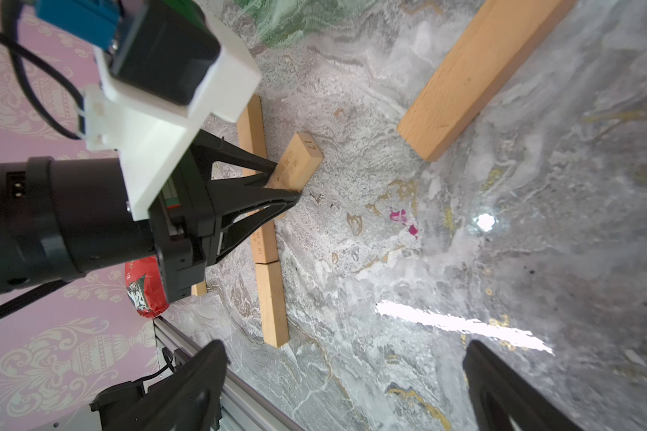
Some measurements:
(1) Is the gripper going to be short of the wood block at (x=201, y=291) even after moving 40 centimetres in the direction it points? Reply YES or NO.
Solution: NO
(2) Side offset from my fingertips to the wood block at (x=201, y=291)?
Solution: Left: 21.6 centimetres
(3) Where does the wooden block at (x=508, y=28) sit laterally compared with the fingertips?
Solution: Right: 6.5 centimetres
(4) How far is the wooden block at (x=508, y=28) in front of your fingers, counting only the direction they point?
Solution: ~5.5 centimetres
(5) tell me up or down in the wrist image to point at the wooden block at (x=508, y=28)
Solution: Up
